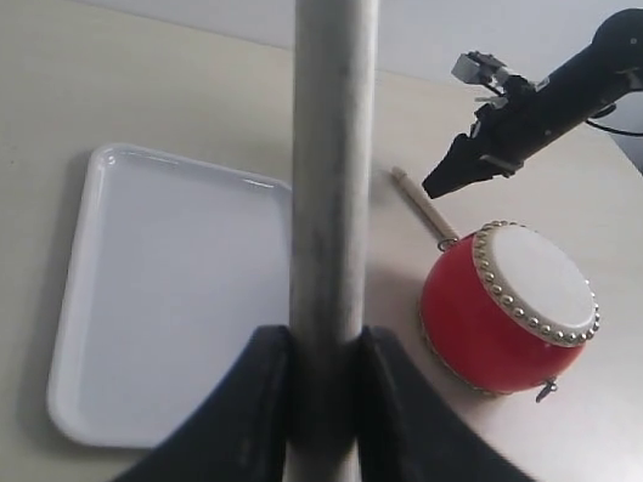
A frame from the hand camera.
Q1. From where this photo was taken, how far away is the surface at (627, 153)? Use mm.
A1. 1213 millimeters

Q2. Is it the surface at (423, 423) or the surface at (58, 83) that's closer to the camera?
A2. the surface at (423, 423)

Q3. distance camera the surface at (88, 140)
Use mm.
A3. 519 millimeters

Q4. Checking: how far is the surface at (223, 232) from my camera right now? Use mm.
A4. 519 millimeters

